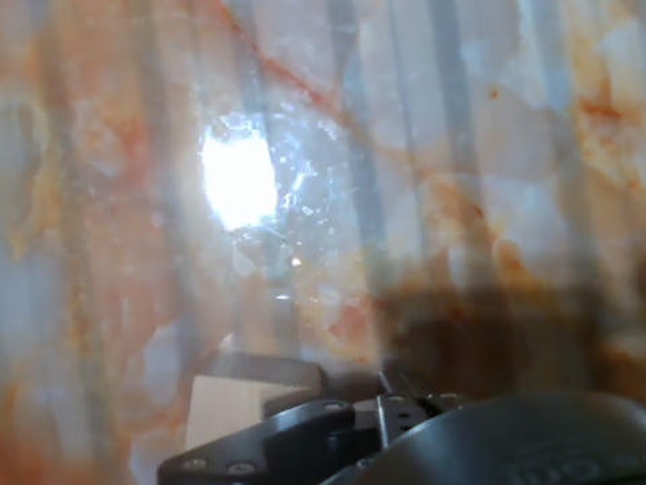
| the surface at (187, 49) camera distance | 0.277 meters |
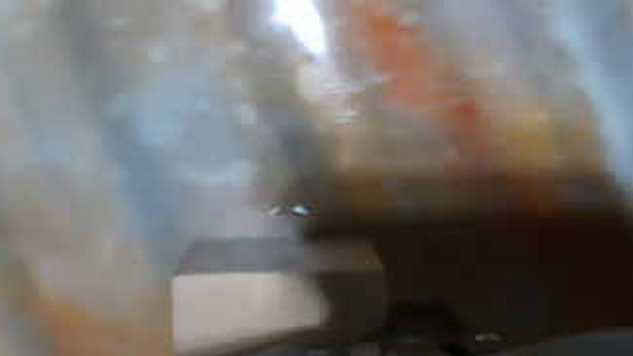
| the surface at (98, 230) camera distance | 0.244 meters |
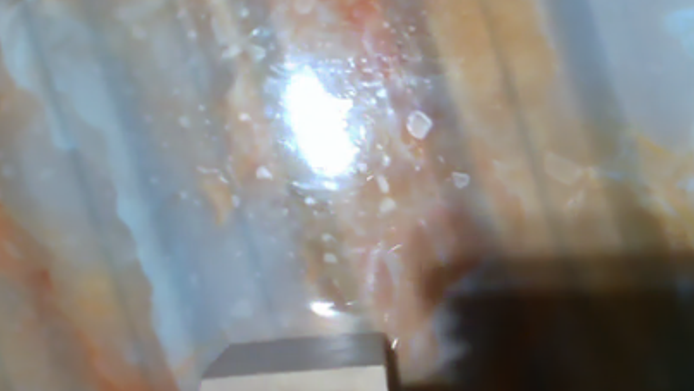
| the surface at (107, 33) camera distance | 0.245 meters |
